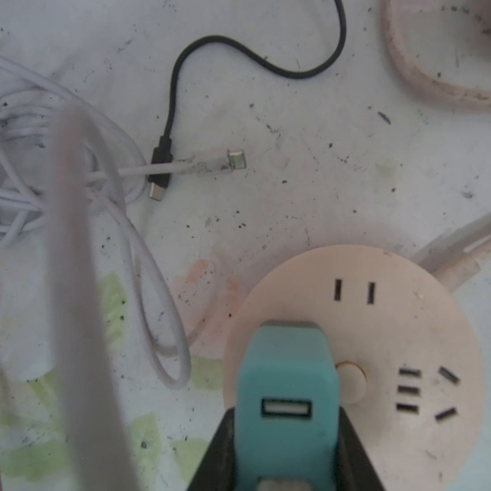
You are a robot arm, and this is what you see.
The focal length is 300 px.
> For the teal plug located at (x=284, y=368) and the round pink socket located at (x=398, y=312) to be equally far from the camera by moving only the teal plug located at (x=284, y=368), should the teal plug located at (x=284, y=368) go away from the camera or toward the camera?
away from the camera
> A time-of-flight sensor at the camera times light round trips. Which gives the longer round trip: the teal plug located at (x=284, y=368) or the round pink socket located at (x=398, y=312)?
the round pink socket
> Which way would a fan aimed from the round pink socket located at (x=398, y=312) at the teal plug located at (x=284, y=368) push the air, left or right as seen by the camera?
left
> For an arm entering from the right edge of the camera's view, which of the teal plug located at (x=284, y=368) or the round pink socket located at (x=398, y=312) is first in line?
the round pink socket
